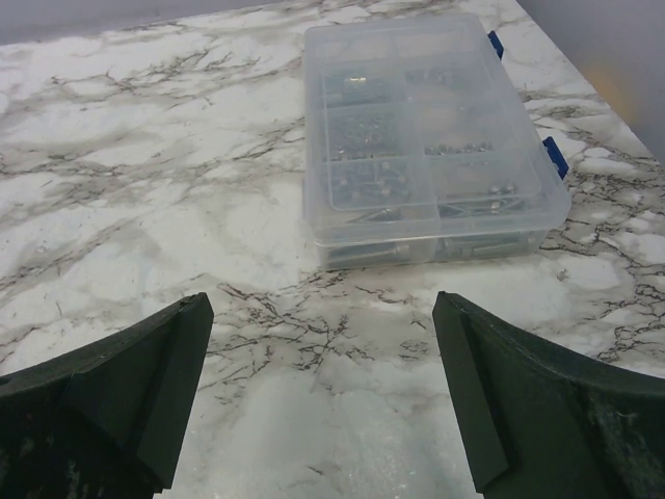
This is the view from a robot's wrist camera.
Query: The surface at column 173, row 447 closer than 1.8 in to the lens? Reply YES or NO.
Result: NO
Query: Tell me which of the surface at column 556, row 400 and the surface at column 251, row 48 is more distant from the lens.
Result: The surface at column 251, row 48 lies farther out.
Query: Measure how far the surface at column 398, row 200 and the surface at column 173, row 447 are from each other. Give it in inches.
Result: It's about 6.1 in.
